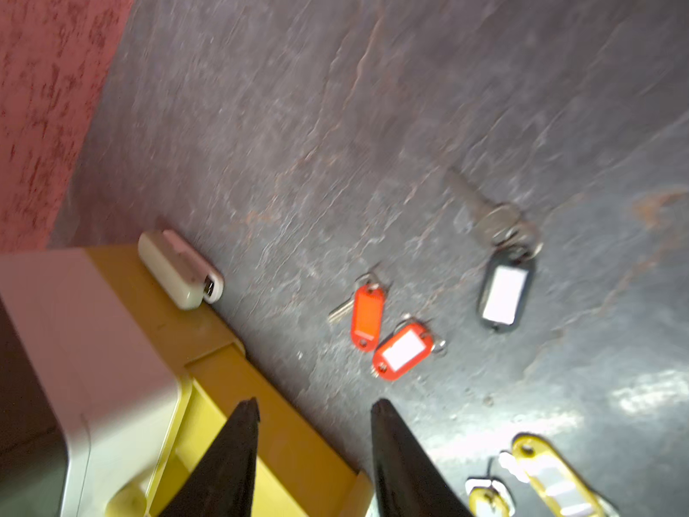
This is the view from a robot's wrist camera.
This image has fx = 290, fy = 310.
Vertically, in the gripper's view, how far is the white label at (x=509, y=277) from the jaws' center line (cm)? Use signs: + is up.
0.3
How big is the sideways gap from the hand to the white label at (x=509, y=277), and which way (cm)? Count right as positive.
11.2
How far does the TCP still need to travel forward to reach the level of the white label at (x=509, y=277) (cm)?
8.0
